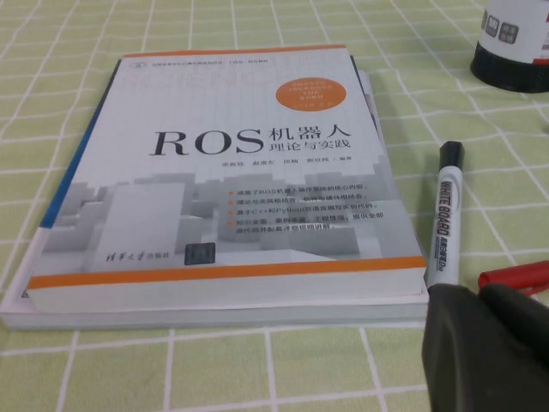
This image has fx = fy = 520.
Is the point at 13,69 in excess of 15 in from the lens? (Y/N) -> Y.
Find the distance between the point at 531,294 and the camera. -> 11.1 in.
Can you measure the point at 298,293 to the point at 13,69? -> 16.8 in.
What's the z-distance of the point at 275,387 from the camera? -> 9.7 in.
From this vantage point, how far off is the point at 298,293? -> 10.5 in.
